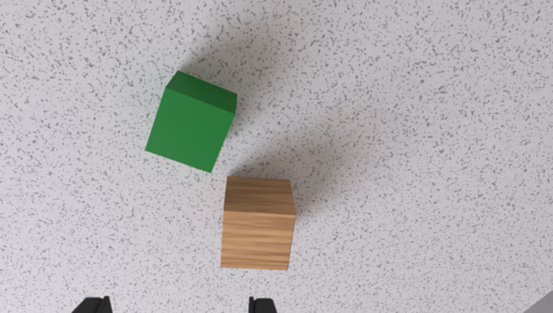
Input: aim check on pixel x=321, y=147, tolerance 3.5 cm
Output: no
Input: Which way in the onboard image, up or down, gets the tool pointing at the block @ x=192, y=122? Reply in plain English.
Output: Up, in the camera frame.
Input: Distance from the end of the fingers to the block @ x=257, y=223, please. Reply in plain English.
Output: The block @ x=257, y=223 is 11.9 cm away.
